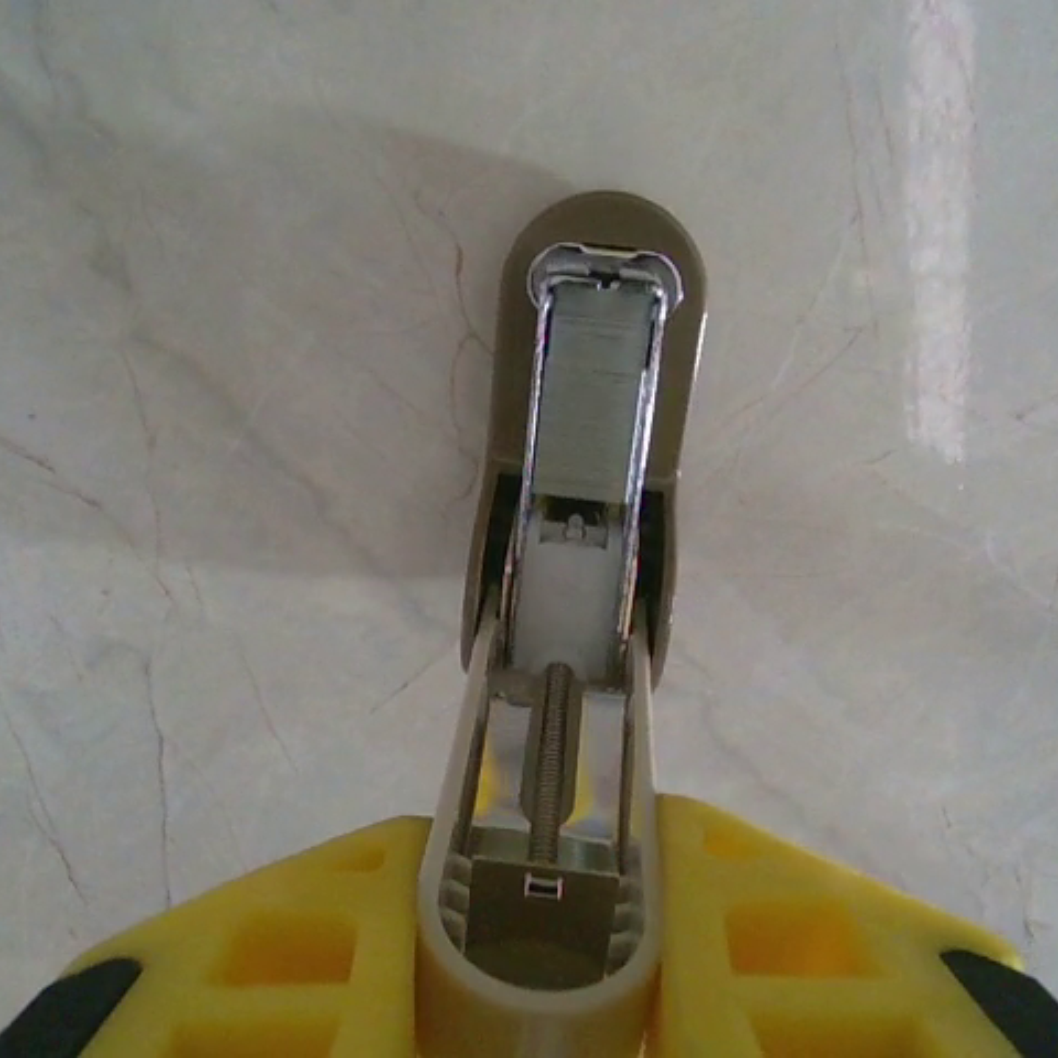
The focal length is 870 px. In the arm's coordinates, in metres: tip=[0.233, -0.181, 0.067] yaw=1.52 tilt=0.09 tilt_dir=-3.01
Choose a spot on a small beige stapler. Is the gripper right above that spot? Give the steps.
Small beige stapler: at (598, 508)
Where the gripper would land: (537, 633)
Error right in the picture ≈ 0.009 m
Error up in the picture ≈ 0.029 m
Picture right, in the arm's axes = (cos(yaw), sin(yaw)) = (cos(1.52), sin(1.52)) = (0.051, 0.999)
Picture up, in the arm's axes = (-sin(yaw), cos(yaw)) = (-0.999, 0.051)
Move = error right · picture right + error up · picture up = 0.009 · (0.051, 0.999) + 0.029 · (-0.999, 0.051) = (-0.029, 0.010) m
Target = tip + move = (0.233, -0.181) + (-0.029, 0.010) = (0.204, -0.171) m
Distance to move = √((-0.029)² + 0.010²) = 0.031 m
Lined up (within 0.02 m)? 0.031 ≥ 0.02, so no
